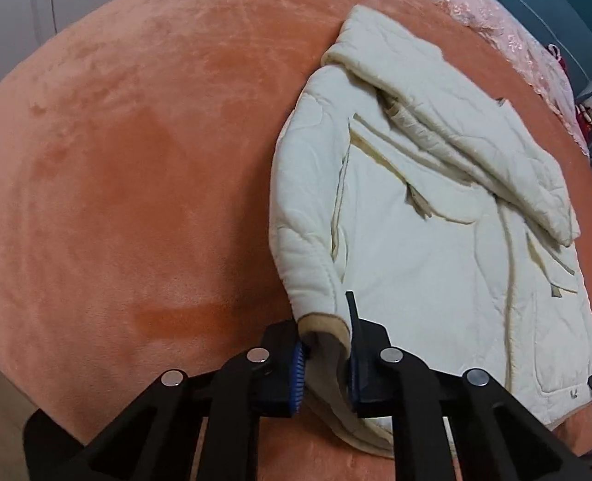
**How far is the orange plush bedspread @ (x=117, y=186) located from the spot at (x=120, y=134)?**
4.5 centimetres

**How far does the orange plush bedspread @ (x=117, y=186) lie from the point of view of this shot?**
15.5 centimetres

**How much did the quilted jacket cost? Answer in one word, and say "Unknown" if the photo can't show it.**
Unknown

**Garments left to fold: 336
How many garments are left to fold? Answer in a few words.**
336 garments left

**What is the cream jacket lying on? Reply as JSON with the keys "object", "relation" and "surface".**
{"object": "cream jacket", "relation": "on", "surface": "orange plush fabric"}

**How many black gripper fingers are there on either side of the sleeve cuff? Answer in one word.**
Two

